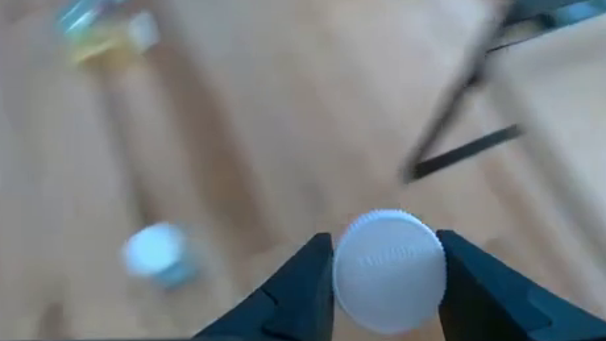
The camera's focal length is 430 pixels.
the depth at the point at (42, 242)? Depth: 12.3 in.
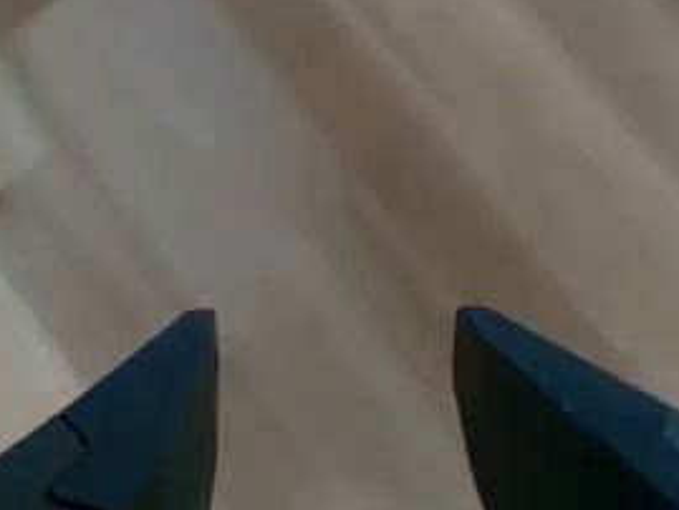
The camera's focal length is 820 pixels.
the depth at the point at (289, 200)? Depth: 12.6 in.
